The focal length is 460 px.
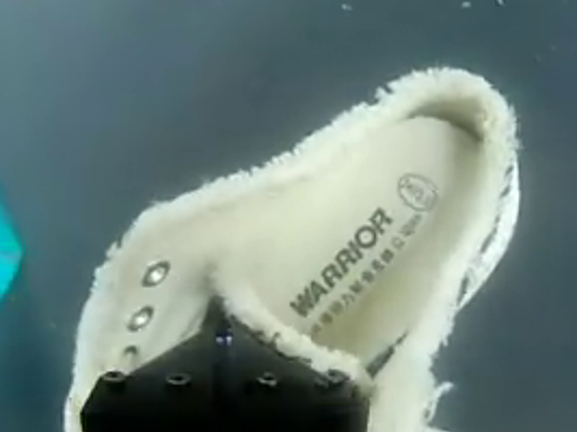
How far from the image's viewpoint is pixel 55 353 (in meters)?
0.241

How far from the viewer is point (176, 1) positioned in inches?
10.87

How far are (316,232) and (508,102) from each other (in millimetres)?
115

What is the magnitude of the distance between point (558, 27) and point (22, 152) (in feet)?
1.164

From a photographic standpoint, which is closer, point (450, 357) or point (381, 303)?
point (381, 303)

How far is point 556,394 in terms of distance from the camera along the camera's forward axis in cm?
15.6

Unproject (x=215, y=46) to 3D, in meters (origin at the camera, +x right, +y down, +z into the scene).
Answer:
(-0.042, -0.100, 0.254)

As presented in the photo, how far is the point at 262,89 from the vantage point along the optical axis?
235 millimetres

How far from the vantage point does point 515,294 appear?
17.2cm

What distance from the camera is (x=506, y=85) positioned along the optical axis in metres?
0.191

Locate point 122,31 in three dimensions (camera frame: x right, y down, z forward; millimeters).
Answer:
(-115, -130, 287)

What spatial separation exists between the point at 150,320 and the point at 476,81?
13.4 cm

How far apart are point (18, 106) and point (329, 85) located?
253mm

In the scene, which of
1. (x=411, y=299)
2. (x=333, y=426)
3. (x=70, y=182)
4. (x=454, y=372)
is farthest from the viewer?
(x=70, y=182)

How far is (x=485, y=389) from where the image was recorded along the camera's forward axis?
6.57 inches

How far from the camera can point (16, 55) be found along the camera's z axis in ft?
1.099

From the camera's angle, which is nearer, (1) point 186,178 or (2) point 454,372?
(2) point 454,372
